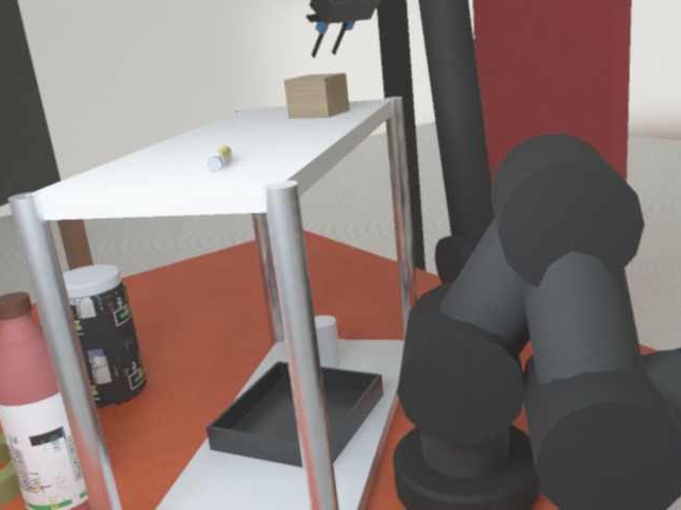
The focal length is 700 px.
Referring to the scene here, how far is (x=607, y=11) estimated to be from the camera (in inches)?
80.01

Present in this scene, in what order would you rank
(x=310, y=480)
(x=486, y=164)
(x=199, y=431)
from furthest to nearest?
1. (x=486, y=164)
2. (x=199, y=431)
3. (x=310, y=480)

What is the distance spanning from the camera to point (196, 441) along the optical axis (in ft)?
2.42

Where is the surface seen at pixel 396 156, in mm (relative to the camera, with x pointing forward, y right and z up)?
(783, 63, 110)

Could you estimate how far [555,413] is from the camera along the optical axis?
44.9 centimetres

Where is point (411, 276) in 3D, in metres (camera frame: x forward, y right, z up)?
(0.831, 0.084, -0.026)

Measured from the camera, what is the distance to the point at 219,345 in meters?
0.95

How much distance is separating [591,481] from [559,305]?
0.12 m

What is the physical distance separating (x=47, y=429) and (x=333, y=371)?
29.1cm

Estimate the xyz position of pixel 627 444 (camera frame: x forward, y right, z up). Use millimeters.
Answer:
(439, 182, -120)

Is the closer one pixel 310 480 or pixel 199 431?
pixel 310 480

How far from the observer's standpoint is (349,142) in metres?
0.58

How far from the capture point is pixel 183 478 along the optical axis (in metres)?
0.65

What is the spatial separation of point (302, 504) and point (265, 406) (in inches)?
6.64

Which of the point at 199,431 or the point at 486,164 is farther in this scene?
the point at 486,164

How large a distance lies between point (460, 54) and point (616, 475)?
516 millimetres

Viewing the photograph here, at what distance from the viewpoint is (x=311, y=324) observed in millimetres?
440

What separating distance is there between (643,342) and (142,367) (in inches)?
69.10

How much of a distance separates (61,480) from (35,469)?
0.95 inches

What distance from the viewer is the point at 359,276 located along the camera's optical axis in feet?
3.76

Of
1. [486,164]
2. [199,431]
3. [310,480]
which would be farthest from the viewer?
[486,164]

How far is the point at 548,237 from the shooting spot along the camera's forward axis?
0.48 meters
